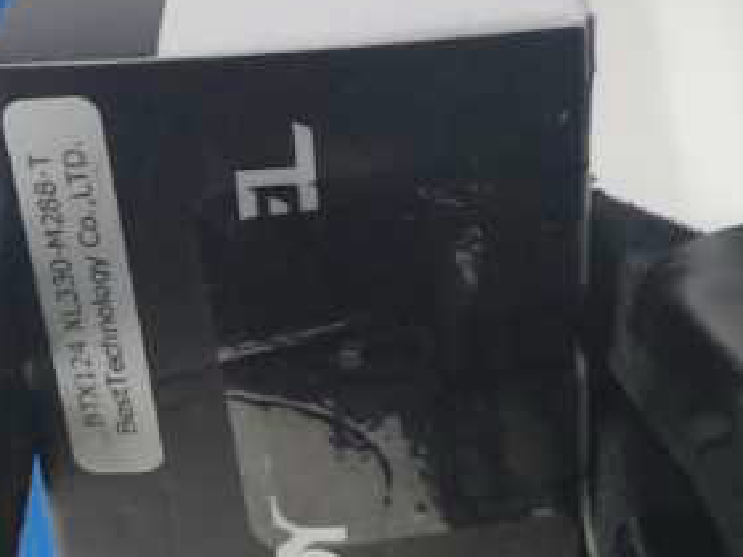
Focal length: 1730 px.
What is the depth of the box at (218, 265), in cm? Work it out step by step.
Actual span ≈ 4.5 cm
Endpoints: (21, 282), (581, 236)
Apparent span = √((581 - 21)² + (282 - 236)²) = 562 px
Depth = focal length · actual span / apparent span = 1730 · 4.5 / 562 = 13.9 cm
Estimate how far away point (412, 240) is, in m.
0.136
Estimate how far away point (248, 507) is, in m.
0.150
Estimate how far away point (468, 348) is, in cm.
14.1
